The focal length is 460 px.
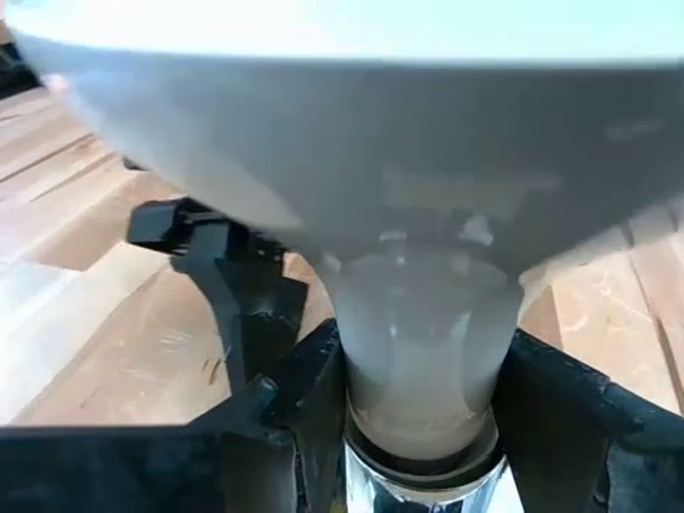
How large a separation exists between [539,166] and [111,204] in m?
0.324

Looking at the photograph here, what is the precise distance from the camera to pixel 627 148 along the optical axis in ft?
0.142

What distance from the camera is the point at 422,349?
0.238ft

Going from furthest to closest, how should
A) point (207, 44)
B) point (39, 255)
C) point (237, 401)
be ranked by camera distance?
point (39, 255)
point (237, 401)
point (207, 44)

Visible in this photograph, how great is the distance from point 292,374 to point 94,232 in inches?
10.35

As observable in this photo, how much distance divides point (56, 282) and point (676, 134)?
28.3cm

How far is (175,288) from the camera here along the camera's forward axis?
0.823 ft

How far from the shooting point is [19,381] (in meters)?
0.202

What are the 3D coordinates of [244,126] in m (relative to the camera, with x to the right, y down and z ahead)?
(-0.010, -0.014, 0.049)

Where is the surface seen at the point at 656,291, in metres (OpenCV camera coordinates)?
(0.175, 0.019, 0.247)

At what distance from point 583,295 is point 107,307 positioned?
0.824 feet

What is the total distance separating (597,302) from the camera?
0.239 meters

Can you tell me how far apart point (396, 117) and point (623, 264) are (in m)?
0.277

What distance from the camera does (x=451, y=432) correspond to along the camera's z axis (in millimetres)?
87

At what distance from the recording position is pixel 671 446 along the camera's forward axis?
0.046 m

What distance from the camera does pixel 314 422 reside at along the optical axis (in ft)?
0.223

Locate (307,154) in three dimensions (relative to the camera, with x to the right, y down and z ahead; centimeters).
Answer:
(-0.4, -1.1, 4.9)

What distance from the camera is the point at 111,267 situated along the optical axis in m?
0.265

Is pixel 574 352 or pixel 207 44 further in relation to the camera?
pixel 574 352

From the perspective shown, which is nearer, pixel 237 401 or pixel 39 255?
pixel 237 401

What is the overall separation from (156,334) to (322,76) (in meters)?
0.208

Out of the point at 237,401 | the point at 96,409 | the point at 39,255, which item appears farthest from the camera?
the point at 39,255
